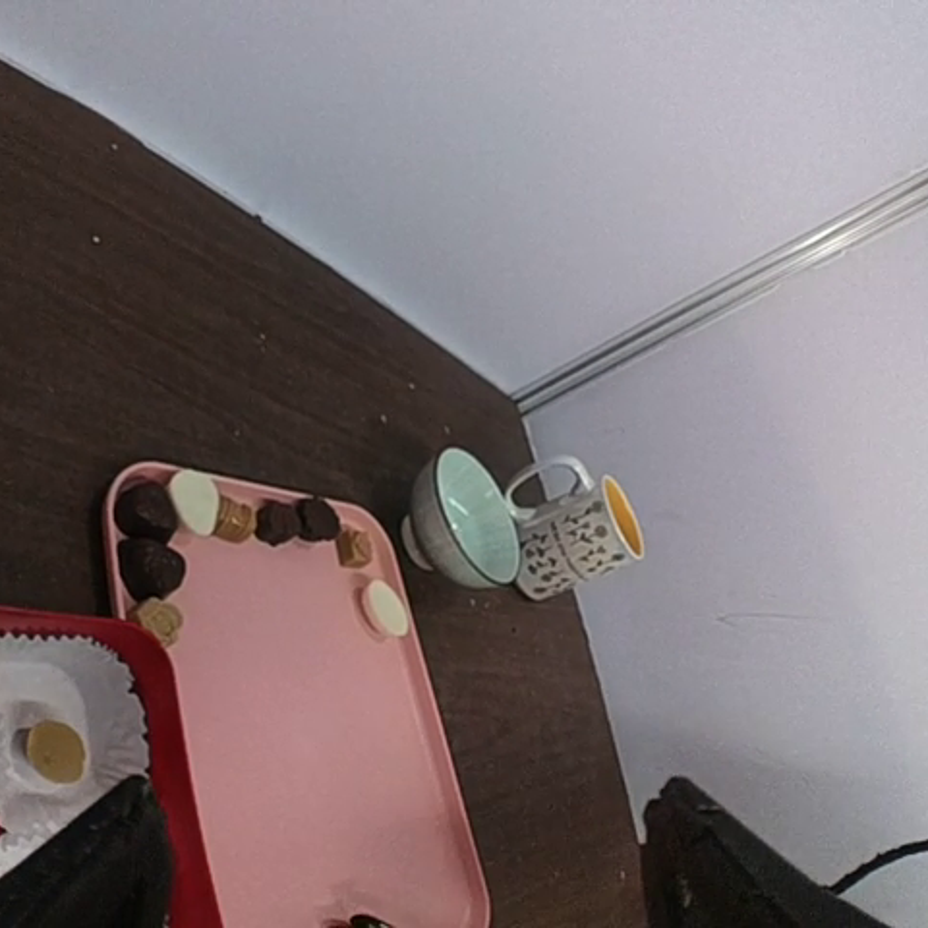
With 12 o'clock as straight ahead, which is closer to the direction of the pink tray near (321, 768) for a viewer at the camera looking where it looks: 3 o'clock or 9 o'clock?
9 o'clock
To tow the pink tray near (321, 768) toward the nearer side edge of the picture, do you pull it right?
no
